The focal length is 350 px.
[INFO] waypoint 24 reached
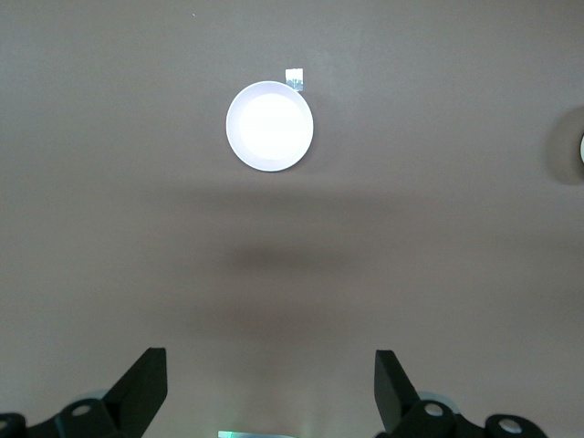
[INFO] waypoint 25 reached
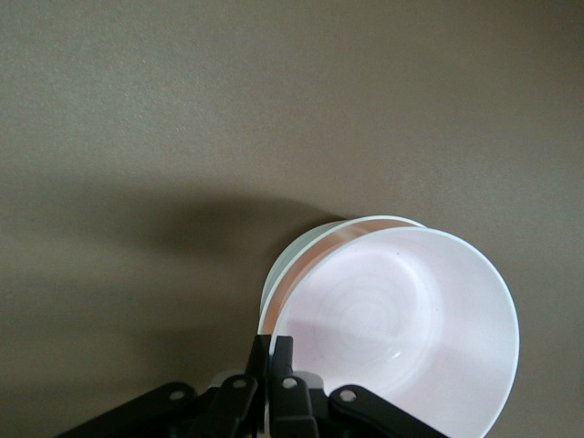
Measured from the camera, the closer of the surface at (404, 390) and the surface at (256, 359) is the surface at (256, 359).
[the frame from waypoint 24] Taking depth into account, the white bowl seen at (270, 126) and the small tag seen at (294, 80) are 7.2 cm apart.
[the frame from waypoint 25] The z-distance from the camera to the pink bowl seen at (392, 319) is 20.4 cm.
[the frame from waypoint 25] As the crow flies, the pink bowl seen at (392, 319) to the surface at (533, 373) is 19.4 cm.
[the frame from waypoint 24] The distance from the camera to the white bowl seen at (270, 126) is 51.9 cm.
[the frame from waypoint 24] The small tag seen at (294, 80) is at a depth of 50.4 cm.
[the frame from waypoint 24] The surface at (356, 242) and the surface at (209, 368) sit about 35.1 cm from each other.
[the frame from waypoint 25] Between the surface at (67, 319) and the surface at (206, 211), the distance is 8.9 cm.
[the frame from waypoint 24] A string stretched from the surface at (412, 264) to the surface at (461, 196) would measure 13.0 cm.
